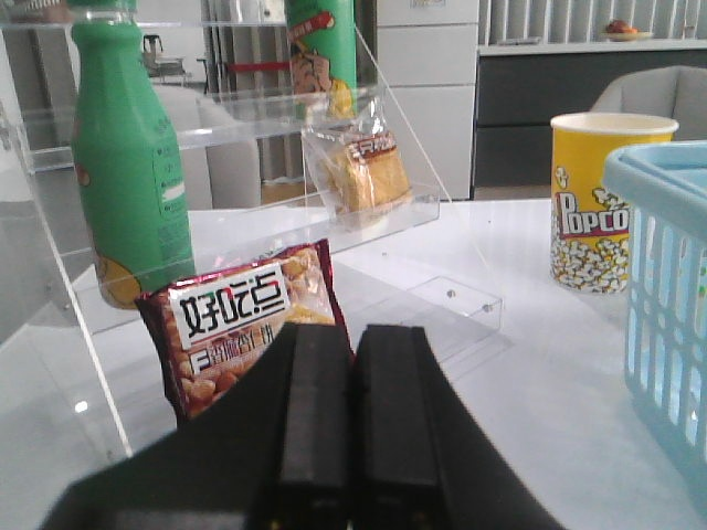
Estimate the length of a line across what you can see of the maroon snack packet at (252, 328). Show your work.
Physical size ≈ 13.4 cm
Endpoints: (159, 358), (336, 302)
Size in pixels = sqrt((336 - 159)^2 + (358 - 302)^2) = 186 px
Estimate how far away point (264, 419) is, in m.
0.079
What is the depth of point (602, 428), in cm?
39.2
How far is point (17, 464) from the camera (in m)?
0.376
